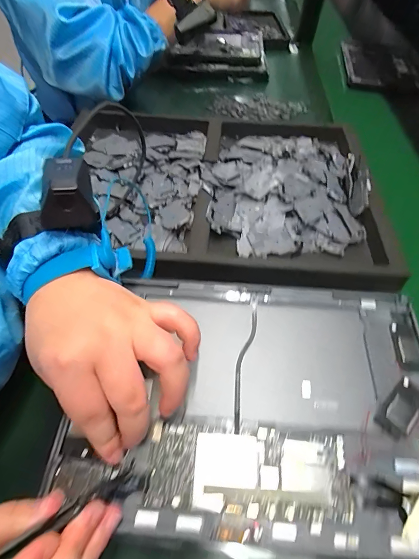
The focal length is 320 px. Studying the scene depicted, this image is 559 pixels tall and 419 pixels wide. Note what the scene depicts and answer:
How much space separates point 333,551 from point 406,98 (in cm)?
102.1

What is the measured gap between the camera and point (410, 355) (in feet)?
0.79

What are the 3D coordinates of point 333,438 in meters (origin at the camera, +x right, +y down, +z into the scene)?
(0.082, 0.103, 0.215)

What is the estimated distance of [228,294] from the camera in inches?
10.69

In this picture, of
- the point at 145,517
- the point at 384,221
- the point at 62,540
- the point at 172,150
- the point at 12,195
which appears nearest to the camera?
the point at 62,540

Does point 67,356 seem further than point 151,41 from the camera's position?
No

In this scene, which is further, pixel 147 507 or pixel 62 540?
pixel 147 507

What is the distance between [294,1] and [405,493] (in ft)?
4.50

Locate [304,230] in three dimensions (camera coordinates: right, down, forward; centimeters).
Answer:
(11.1, -5.9, 37.3)

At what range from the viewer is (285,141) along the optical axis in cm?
46.9

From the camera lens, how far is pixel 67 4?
44.0 centimetres

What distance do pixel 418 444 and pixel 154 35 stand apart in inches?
23.93

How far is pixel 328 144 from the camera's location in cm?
47.2

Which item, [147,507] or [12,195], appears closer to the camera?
[147,507]

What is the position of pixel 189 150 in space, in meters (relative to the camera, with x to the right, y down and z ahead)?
(-0.029, -0.195, 0.469)

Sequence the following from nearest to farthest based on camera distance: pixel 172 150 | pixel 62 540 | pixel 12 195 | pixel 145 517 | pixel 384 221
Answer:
pixel 62 540 → pixel 145 517 → pixel 12 195 → pixel 384 221 → pixel 172 150

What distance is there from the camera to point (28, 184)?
244mm

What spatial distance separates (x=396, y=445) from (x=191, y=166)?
37.8cm

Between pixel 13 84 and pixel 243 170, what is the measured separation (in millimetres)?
261

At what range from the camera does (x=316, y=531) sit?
0.19 metres

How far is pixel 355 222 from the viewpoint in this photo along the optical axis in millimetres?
377

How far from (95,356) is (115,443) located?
6.4cm

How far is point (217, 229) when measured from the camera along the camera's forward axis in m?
0.36
